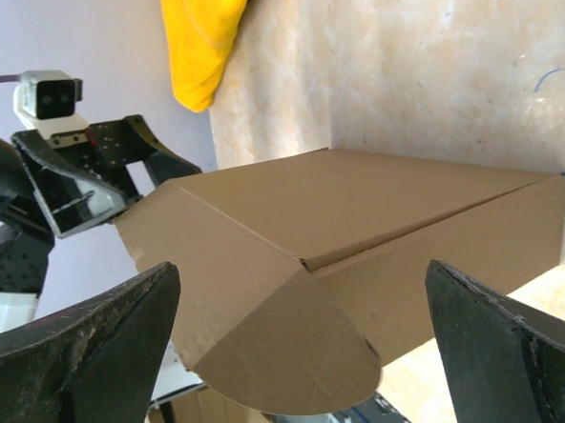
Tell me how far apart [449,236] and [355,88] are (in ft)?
0.809

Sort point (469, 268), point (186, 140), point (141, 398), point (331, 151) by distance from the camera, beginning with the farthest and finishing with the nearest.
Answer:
1. point (186, 140)
2. point (331, 151)
3. point (469, 268)
4. point (141, 398)

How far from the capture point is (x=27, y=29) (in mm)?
718

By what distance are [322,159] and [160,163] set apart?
0.612 feet

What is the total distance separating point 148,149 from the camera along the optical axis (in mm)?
462

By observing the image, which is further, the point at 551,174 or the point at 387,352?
the point at 551,174

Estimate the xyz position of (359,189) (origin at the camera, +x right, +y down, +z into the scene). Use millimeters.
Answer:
(48, -14, 256)

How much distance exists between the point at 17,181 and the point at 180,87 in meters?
0.387

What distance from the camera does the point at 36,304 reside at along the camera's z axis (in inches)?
19.47

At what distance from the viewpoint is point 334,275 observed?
0.161 m

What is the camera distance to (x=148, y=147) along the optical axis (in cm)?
46.1

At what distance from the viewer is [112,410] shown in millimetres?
100

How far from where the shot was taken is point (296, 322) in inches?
5.94

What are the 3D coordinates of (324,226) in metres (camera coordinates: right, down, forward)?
(0.021, 0.007, 0.198)

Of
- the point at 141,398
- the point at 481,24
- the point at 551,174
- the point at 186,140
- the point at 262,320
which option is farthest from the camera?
the point at 186,140

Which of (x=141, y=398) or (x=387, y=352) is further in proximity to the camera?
(x=387, y=352)

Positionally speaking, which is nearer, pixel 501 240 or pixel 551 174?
pixel 501 240

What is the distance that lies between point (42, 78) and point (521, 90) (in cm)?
41.0

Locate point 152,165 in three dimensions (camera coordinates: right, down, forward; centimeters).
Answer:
(-14.2, -5.1, 46.5)

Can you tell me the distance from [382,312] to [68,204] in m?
0.312

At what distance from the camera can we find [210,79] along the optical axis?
2.318 ft

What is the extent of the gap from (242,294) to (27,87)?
0.360 m

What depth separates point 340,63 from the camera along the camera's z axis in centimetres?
41.3
